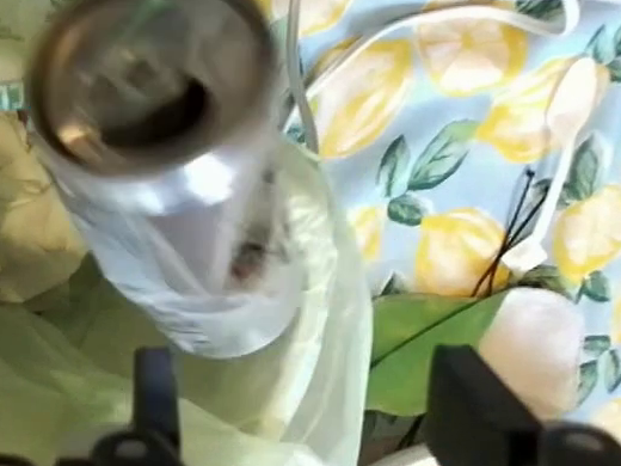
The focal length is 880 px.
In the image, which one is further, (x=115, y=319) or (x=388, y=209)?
(x=388, y=209)

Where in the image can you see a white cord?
[295, 14]

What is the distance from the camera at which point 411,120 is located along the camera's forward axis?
0.58 metres

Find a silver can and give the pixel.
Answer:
(182, 215)

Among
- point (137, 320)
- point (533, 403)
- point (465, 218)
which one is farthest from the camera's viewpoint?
point (533, 403)

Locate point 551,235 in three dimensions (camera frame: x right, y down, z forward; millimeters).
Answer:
(167, 4, 668)

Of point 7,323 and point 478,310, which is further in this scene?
point 478,310

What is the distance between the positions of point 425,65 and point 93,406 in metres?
0.31

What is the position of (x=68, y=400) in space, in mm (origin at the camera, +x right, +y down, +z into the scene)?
(-105, 73, 368)

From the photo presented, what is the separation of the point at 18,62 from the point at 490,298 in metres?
0.46

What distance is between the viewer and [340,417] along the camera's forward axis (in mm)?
352

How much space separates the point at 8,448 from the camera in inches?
13.56

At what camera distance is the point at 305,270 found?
0.34 meters

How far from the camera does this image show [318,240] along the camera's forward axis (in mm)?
338

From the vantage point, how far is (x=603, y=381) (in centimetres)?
75.4

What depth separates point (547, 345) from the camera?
2.277 ft

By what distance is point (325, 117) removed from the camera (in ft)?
1.81

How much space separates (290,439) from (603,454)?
8.62 inches

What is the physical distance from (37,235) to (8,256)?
1.9cm
